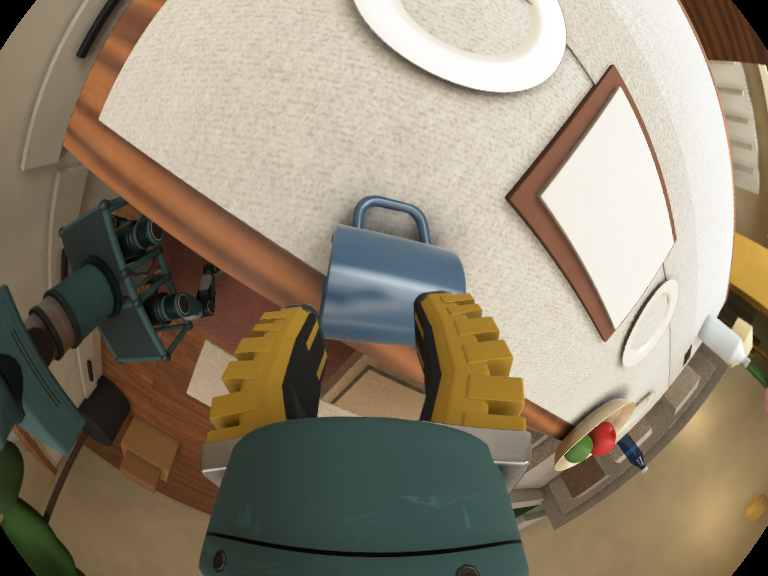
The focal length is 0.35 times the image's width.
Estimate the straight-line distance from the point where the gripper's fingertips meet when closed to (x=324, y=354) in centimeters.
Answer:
2.3

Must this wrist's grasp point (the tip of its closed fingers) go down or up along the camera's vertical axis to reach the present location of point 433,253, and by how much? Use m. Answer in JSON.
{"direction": "up", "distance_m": 0.049}

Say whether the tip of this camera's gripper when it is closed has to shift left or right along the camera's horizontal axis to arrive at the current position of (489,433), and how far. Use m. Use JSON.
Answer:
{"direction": "right", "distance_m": 0.030}

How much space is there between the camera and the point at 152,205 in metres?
0.196

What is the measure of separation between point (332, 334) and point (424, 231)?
0.380 feet

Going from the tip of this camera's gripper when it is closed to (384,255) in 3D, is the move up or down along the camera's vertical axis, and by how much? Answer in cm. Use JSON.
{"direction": "up", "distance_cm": 4.5}

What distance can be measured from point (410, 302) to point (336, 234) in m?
0.068

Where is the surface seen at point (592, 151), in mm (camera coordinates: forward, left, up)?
(200, -218, 143)

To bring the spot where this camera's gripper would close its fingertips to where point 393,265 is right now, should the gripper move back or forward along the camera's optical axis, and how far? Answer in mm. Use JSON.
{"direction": "forward", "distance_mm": 64}

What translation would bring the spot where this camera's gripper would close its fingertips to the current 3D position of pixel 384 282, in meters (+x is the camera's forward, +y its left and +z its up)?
(0.060, -0.007, 0.027)

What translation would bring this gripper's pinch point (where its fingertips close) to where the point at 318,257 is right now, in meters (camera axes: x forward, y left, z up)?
(0.123, 0.052, 0.051)

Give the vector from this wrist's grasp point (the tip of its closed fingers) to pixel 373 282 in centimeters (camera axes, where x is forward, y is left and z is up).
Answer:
(5.8, 0.0, 2.7)

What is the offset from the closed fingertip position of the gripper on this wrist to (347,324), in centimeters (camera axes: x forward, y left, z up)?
(6.3, 1.7, -0.1)

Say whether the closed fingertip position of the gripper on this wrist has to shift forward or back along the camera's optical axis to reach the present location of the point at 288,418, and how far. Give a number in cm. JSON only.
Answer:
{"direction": "back", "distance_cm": 5.1}

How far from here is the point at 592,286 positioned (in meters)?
0.288

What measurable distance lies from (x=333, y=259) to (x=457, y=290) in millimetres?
89

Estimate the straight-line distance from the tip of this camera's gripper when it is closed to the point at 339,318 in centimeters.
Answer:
6.4

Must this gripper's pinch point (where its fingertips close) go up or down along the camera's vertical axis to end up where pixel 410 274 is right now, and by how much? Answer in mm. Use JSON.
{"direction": "up", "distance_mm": 32}

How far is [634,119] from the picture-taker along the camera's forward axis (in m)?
0.182

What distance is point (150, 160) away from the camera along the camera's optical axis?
0.176 metres
